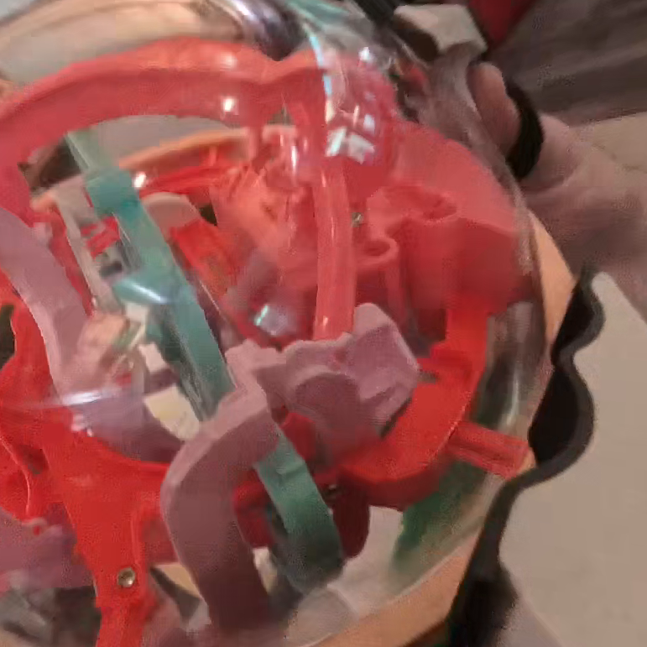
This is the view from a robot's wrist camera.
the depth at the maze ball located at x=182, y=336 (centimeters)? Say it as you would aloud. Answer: Eleven centimetres
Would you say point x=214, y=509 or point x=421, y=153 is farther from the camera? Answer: Point x=421, y=153
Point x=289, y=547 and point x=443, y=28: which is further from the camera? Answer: Point x=443, y=28
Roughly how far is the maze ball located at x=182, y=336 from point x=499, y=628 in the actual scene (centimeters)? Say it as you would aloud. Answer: Six centimetres
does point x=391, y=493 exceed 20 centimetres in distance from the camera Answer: Nope
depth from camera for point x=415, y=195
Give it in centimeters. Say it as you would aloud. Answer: Twelve centimetres
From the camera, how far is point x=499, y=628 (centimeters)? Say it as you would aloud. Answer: Seven centimetres
